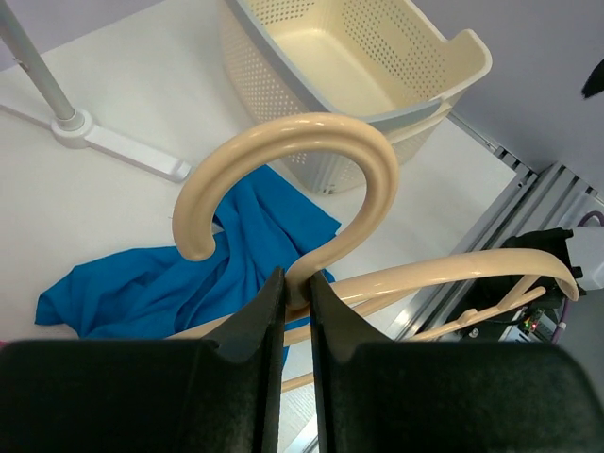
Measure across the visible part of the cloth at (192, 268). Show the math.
Physical size ≈ 33.9 cm
Opposite edges: (76, 331), (313, 204)
Apparent size = √((313 − 76)² + (331 − 204)²) = 269 px
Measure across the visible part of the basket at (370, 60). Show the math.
Physical size ≈ 35.2 cm
Opposite edges: (220, 28), (458, 97)
Apparent size = √((458 − 220)² + (97 − 28)²) = 248 px
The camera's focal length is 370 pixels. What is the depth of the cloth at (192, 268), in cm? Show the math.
Distance = focal length × physical size ÷ apparent size = 370 × 33.9 ÷ 269 = 46.6 cm
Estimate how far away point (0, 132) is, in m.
0.531
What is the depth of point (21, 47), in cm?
40.4
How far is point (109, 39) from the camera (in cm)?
63.6
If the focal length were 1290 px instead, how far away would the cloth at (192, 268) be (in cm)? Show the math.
Distance = focal length × physical size ÷ apparent size = 1290 × 33.9 ÷ 269 = 162.6 cm
